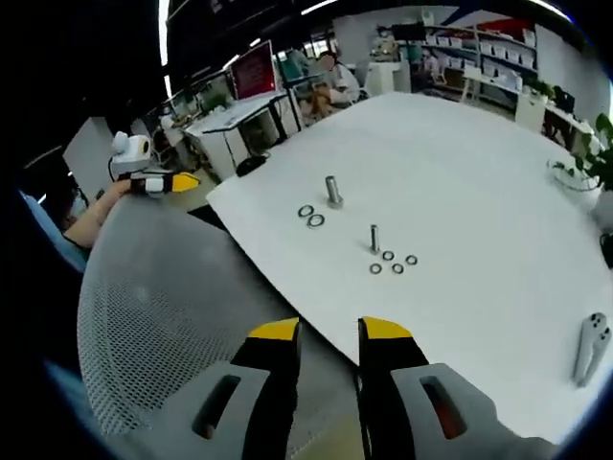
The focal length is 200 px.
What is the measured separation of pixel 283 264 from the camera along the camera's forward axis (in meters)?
0.350

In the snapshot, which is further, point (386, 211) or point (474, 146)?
point (474, 146)

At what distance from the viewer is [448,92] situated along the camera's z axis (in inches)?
125.47

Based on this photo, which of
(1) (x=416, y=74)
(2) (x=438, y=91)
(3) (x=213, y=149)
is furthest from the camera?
(2) (x=438, y=91)

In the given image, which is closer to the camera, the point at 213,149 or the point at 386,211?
the point at 386,211

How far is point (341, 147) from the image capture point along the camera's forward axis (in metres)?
0.589

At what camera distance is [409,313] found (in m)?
0.241

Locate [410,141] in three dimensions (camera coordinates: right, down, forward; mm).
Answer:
(268, -265, 532)

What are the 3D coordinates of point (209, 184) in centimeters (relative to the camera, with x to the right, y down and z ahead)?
(-168.7, -66.4, 265.4)

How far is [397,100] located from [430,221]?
2.870 feet

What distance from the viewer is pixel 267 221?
0.437 metres

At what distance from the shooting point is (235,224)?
0.463 meters

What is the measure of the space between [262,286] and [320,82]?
2699mm

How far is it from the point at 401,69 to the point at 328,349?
4.317 m

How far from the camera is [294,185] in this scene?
19.91 inches

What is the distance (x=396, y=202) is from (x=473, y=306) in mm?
243

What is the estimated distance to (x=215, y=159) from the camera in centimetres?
197.1
